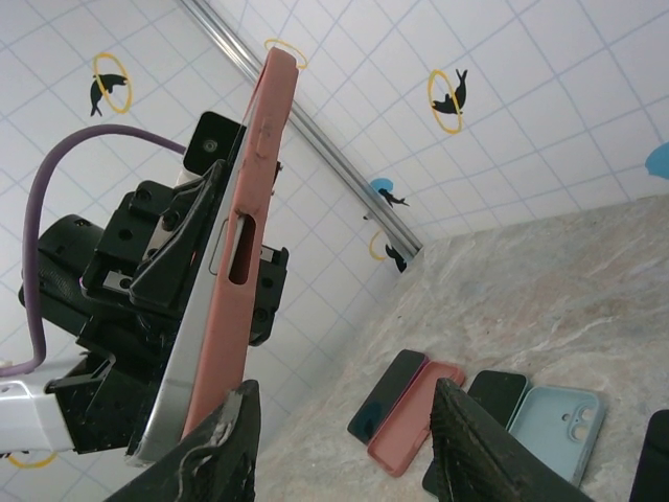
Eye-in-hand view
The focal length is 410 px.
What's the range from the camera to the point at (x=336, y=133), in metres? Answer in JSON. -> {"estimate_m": 0.872}
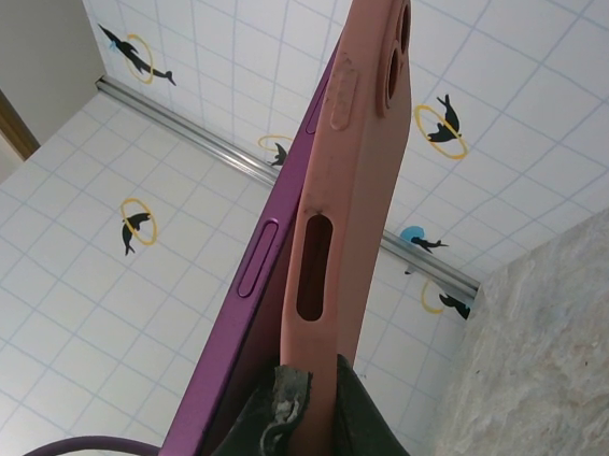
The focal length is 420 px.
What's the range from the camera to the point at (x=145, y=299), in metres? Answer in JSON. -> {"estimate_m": 0.800}
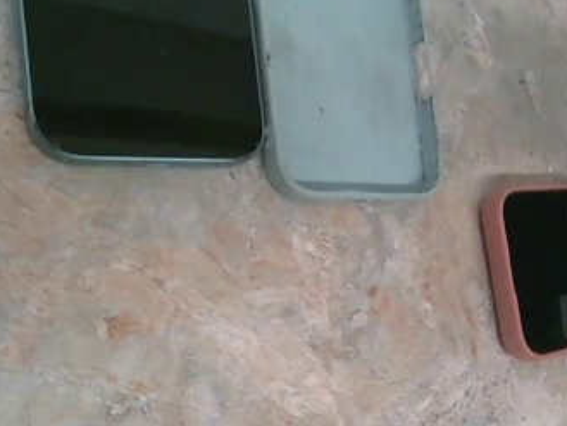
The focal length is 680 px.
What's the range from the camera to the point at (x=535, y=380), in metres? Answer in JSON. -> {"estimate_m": 0.277}
